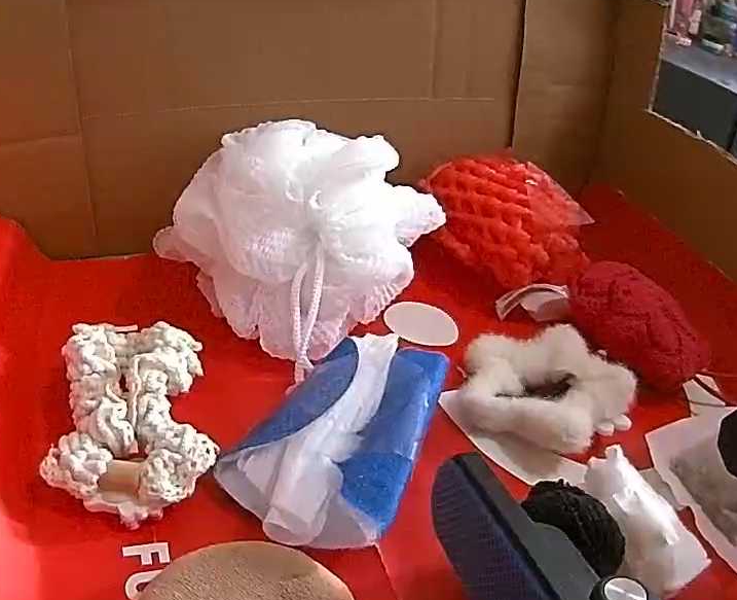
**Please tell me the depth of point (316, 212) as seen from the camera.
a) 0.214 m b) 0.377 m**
a)

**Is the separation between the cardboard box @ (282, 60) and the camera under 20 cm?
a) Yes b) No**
b)

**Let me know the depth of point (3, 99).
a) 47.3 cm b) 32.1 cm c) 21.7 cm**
c)

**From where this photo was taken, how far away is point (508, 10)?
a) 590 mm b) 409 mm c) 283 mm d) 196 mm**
c)

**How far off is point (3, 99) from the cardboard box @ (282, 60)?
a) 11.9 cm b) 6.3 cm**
a)

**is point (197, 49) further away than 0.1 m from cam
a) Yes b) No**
a)

